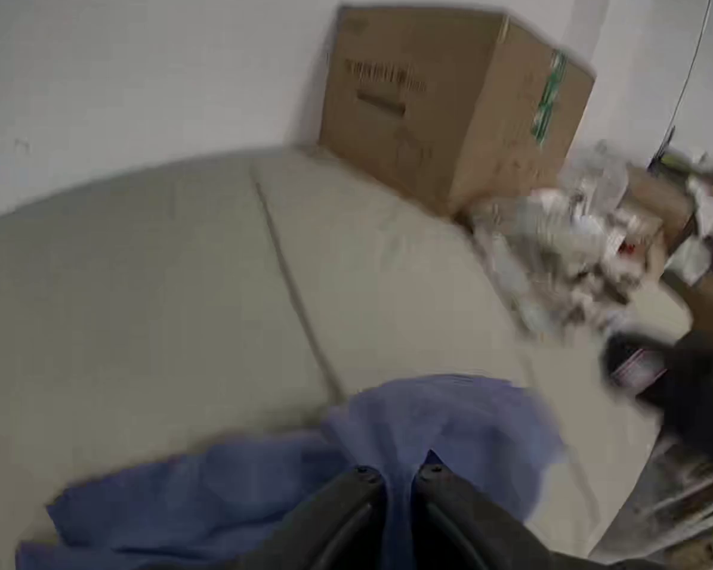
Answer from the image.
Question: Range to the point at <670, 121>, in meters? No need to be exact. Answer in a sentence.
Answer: The distance from the camera to the point at <670, 121> is 1.5 meters.

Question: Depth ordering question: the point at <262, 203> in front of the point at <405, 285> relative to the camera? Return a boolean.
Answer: false

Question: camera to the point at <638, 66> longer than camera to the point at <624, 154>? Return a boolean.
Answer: false

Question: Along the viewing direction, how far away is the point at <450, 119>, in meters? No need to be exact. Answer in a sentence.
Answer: The range from the camera to the point at <450, 119> is 0.6 meters.

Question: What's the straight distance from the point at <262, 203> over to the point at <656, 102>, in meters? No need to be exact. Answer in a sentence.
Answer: In the real scene, the point at <262, 203> and the point at <656, 102> are separated by 2.4 meters, point to point.

